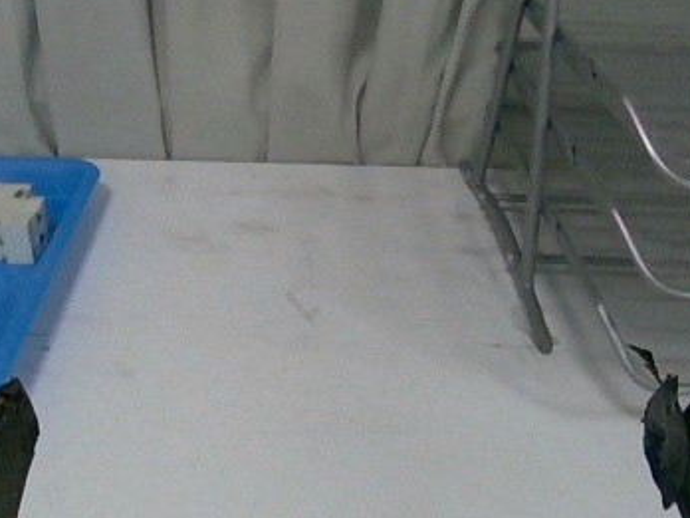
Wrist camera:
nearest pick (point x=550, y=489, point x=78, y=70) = point x=550, y=489
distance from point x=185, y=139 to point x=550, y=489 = 449mm
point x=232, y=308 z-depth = 556mm
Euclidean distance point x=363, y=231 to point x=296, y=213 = 62mm
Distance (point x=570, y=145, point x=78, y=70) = 417mm
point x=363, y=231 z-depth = 657mm
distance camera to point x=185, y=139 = 725mm
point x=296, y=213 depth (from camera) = 676mm
